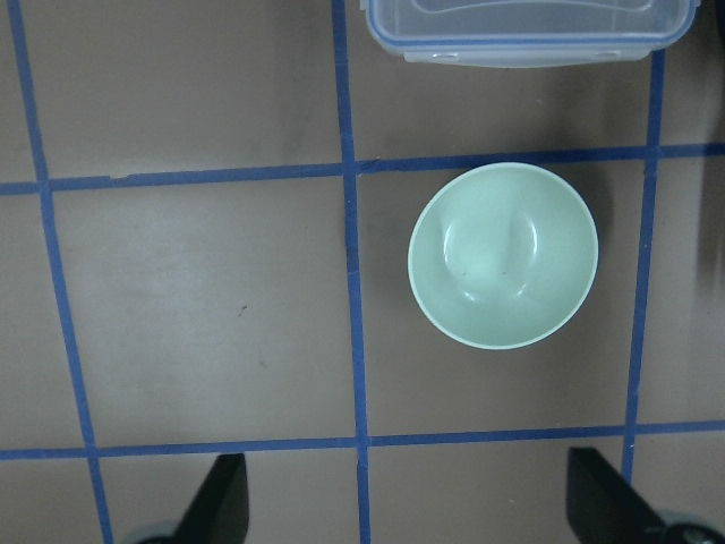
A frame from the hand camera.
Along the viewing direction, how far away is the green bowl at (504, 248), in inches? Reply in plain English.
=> I'd say 16.6 in.
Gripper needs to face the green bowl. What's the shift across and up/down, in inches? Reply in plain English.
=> I'd say 3.9 in right and 1.9 in up.
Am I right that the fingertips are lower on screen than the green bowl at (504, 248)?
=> Yes.
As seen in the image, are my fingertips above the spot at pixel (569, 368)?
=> No.
